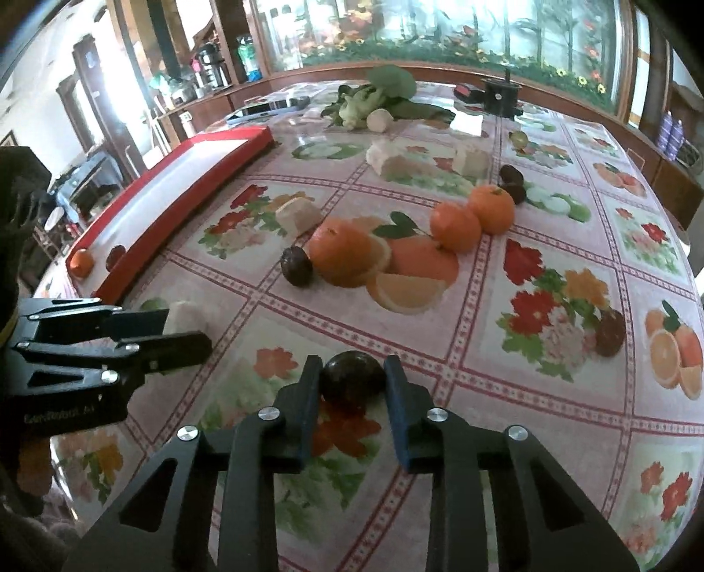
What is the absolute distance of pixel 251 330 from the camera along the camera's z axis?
5.97 inches

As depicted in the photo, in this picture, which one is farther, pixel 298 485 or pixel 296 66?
pixel 296 66

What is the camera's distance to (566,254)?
151 millimetres

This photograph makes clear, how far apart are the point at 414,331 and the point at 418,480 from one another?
7.6 centimetres

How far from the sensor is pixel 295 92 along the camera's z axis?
19.85 inches

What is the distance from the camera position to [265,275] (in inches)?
6.89

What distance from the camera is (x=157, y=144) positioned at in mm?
1572

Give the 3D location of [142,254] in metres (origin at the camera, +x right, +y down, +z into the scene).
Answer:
(-0.189, -0.036, 0.192)

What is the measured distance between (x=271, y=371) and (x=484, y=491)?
0.402 ft

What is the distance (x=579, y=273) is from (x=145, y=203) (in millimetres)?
488

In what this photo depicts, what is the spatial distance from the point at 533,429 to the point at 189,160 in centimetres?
51.2

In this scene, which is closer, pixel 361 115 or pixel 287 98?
pixel 361 115

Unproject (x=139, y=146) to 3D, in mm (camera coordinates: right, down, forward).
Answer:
(-3277, -2300, 2787)

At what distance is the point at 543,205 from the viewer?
0.602ft

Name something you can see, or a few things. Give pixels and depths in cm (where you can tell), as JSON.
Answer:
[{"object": "dark round fruit", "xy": [352, 377], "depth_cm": 10.8}, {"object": "orange", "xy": [82, 262]}]

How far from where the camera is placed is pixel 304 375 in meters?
0.102

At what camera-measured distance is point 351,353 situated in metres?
0.115

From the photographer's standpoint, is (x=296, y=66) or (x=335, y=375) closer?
(x=335, y=375)
